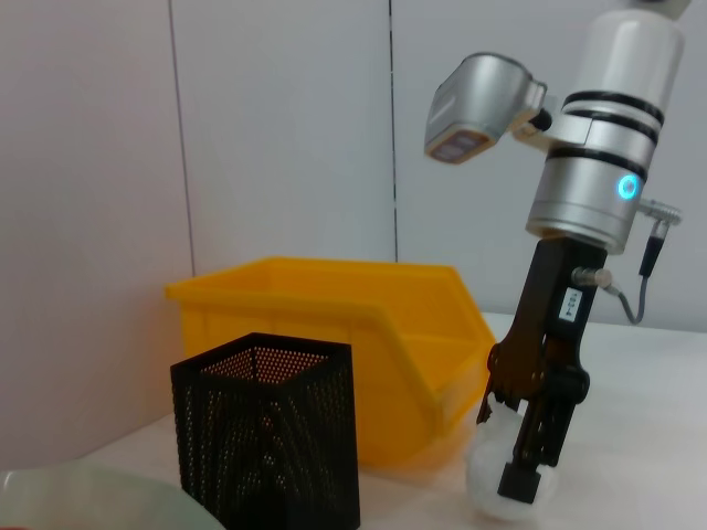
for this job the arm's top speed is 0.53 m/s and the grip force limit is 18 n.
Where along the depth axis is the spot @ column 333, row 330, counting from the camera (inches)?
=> About 17.7 inches.
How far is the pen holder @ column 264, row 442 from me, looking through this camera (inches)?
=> About 12.9 inches.
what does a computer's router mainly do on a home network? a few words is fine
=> passes data between devices and the internet
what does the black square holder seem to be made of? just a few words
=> perforated metal mesh
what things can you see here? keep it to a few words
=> robot arm with gripper, yellow bin, black mesh holder, white ball, pale rounded dish
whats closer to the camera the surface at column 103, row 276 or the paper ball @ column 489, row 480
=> The paper ball @ column 489, row 480.
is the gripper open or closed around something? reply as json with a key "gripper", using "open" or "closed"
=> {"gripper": "closed"}
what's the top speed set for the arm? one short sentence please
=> the arm's top speed is set to 0.53 m/s.
